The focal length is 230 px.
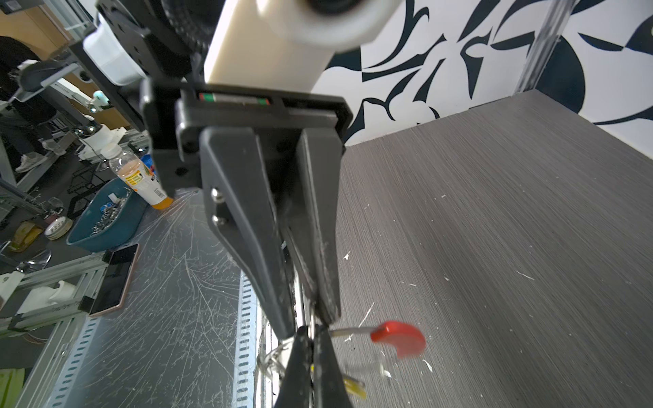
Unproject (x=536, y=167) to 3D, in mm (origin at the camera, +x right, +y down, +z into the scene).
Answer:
(479, -78, 486)

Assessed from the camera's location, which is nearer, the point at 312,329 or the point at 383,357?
the point at 312,329

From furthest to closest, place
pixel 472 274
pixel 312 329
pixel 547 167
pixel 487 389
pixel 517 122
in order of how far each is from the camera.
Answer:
pixel 517 122 → pixel 547 167 → pixel 472 274 → pixel 487 389 → pixel 312 329

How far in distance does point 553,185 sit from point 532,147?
0.111 metres

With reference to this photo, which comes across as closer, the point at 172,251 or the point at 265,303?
the point at 265,303

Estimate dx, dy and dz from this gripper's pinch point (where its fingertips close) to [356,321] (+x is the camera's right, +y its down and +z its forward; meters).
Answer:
(0.078, 0.134, 0.295)

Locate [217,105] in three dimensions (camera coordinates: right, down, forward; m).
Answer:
(-0.040, -0.040, 0.097)

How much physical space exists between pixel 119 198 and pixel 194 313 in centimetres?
52.7

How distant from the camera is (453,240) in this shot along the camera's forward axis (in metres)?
0.433

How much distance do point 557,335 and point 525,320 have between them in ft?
0.115

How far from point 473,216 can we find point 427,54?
41.3 cm

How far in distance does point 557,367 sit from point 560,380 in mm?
14

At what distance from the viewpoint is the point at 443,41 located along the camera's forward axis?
1.889ft

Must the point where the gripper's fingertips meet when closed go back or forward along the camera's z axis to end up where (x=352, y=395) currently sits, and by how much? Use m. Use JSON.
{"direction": "forward", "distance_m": 0.237}

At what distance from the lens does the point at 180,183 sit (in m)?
0.126

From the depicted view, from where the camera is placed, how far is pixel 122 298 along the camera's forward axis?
0.522 meters

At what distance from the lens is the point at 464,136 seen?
0.587 meters

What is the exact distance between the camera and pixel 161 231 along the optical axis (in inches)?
24.91

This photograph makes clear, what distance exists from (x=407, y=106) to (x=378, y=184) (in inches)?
11.47

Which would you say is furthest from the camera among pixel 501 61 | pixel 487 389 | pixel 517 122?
pixel 501 61

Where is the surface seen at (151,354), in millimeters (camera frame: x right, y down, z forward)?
(-304, 264, 435)

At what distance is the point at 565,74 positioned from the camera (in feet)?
1.903

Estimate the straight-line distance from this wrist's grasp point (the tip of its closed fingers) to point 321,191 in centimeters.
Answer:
5.9

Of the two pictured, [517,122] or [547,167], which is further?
[517,122]

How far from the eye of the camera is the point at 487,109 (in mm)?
626

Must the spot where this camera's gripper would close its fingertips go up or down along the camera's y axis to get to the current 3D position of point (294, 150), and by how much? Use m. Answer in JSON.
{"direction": "up", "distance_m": 0.078}

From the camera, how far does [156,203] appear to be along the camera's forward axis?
0.667 m
